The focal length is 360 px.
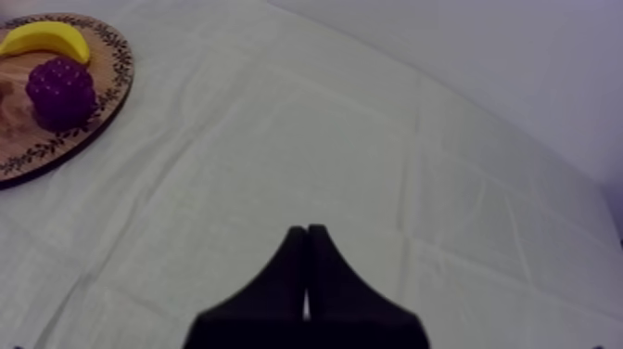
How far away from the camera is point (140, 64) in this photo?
41.4 cm

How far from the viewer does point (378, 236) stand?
0.337m

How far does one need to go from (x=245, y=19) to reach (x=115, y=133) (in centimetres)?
31.4

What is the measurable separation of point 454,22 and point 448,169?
271 millimetres

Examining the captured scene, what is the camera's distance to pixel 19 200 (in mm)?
252

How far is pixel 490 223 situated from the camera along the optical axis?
15.65 inches

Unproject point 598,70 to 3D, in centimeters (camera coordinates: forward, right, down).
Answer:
(49.2, 50.2, -19.2)

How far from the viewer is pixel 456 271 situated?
33.1 centimetres

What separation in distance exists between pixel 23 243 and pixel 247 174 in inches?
8.96

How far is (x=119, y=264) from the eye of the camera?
9.71 inches

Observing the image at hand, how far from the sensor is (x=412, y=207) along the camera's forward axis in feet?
1.237

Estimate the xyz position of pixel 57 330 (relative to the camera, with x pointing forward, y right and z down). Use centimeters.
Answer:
(19.3, -19.3, 11.3)

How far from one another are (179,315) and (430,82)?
1.727 ft

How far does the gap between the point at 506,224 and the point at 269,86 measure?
1.137 ft

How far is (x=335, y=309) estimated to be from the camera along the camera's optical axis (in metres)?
0.062

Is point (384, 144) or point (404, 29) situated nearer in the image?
point (384, 144)

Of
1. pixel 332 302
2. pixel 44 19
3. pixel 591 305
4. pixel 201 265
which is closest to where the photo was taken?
pixel 332 302

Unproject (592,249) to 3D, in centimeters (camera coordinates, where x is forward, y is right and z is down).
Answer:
(43.6, 42.1, 11.4)

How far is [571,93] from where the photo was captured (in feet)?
1.738

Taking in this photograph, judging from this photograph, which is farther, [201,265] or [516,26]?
[516,26]

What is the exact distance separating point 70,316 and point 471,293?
350 mm

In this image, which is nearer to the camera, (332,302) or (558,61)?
(332,302)

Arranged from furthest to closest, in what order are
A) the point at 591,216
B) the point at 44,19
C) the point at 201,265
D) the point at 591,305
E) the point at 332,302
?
the point at 591,216
the point at 44,19
the point at 591,305
the point at 201,265
the point at 332,302
